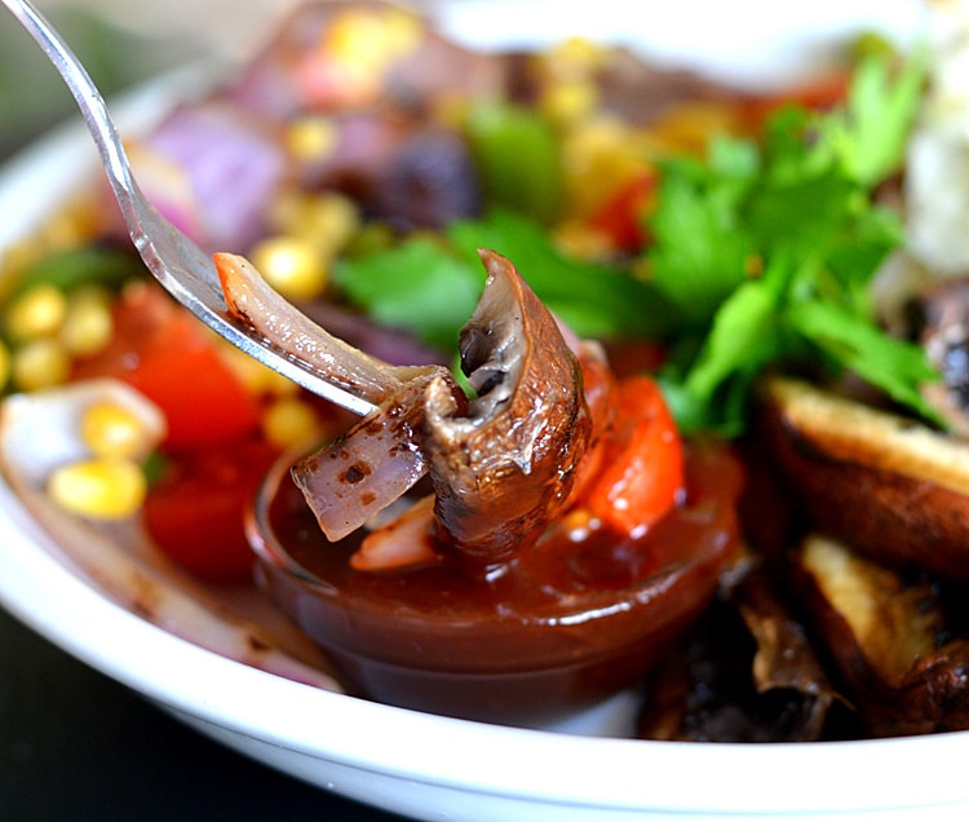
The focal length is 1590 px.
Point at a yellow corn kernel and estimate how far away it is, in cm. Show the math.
Pixel: (98, 487)
Edge pixels: (47, 486), (146, 490)
Span in pixels = sqrt((146 - 47)^2 + (490 - 486)^2) = 99 px
Actual span ≈ 1.3 cm
Depth = focal length * actual span / span in pixels = 1590 * 1.3 / 99 = 20.9 cm
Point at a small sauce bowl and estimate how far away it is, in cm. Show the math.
Pixel: (507, 609)
Edge pixels: (290, 617), (716, 586)
Span in pixels = sqrt((716 - 290)^2 + (617 - 586)^2) = 427 px
Actual span ≈ 4.4 cm
Depth = focal length * actual span / span in pixels = 1590 * 4.4 / 427 = 16.4 cm
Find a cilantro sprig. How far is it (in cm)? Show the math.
Pixel: (708, 260)
Edge pixels: (352, 301), (899, 224)
Span in pixels = sqrt((899 - 352)^2 + (301 - 224)^2) = 552 px
Actual span ≈ 6.9 cm
Depth = focal length * actual span / span in pixels = 1590 * 6.9 / 552 = 19.9 cm
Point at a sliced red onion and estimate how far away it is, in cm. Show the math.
Pixel: (213, 172)
Edge pixels: (169, 115), (260, 233)
Span in pixels = sqrt((260 - 169)^2 + (233 - 115)^2) = 149 px
Actual span ≈ 2.2 cm
Depth = focal length * actual span / span in pixels = 1590 * 2.2 / 149 = 23.5 cm
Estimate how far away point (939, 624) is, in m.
0.163
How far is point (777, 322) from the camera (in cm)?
19.1
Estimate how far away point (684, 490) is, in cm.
17.3
